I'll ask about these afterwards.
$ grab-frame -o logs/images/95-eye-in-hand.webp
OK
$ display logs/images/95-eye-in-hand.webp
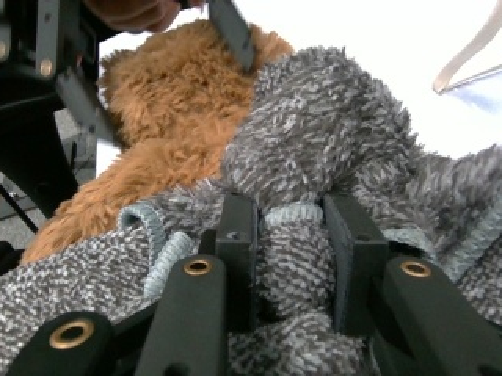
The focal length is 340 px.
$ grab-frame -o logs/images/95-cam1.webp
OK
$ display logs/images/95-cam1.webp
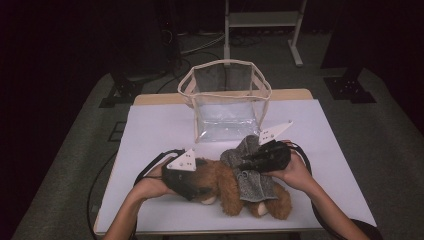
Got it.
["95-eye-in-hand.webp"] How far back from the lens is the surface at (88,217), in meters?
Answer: 0.147 m.
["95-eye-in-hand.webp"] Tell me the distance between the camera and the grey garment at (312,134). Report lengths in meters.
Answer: 0.093 m.
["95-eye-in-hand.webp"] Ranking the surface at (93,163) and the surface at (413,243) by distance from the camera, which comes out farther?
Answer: The surface at (93,163).
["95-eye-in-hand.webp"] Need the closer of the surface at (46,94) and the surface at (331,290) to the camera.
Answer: The surface at (331,290).
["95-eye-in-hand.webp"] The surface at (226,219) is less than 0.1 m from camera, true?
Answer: Yes.
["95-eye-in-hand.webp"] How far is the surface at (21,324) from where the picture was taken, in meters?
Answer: 0.081 m.
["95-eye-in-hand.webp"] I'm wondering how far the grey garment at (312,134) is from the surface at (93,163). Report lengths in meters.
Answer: 1.418 m.
